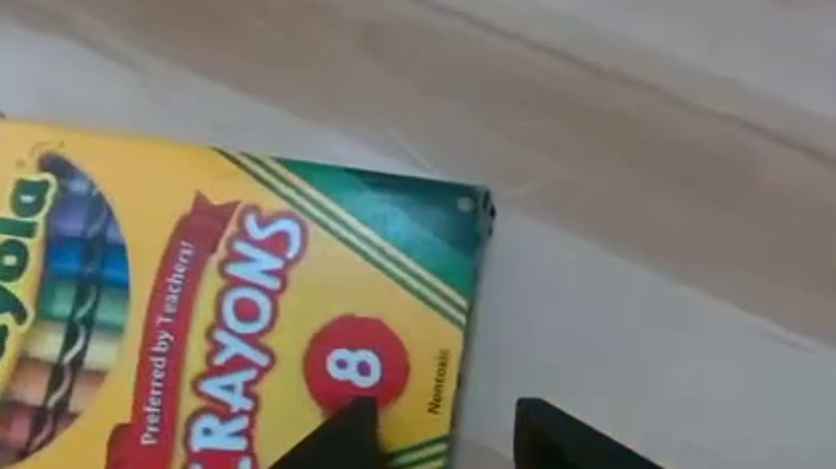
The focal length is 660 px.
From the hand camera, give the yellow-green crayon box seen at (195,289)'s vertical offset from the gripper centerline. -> Target offset 0.018m up.
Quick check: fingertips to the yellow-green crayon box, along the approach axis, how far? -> 0.015m in the pointing direction.
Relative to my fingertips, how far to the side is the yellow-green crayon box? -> 0.045m to the left.
